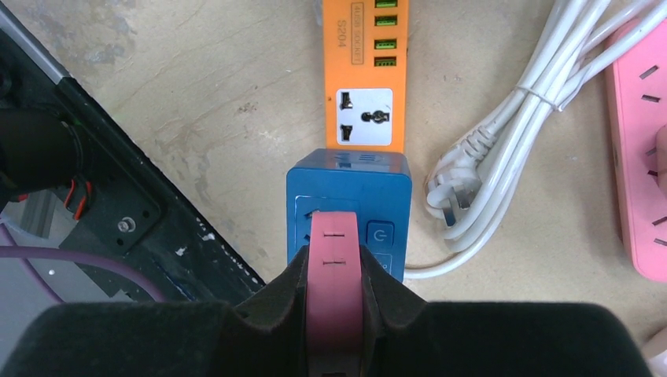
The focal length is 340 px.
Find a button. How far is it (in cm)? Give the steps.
Pixel: (381, 229)
Opposite edges: (366, 236), (393, 236)
Size in the image = 393 − 366 = 27 px
Actual size ≈ 1.2 cm
Depth = focal length × actual size / size in the image = 340 × 1.2 / 27 = 15.1 cm
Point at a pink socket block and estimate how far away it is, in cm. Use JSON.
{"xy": [638, 72], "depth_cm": 17.6}
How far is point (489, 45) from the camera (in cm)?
21.2
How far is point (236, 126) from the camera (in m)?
0.256
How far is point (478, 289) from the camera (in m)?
0.257
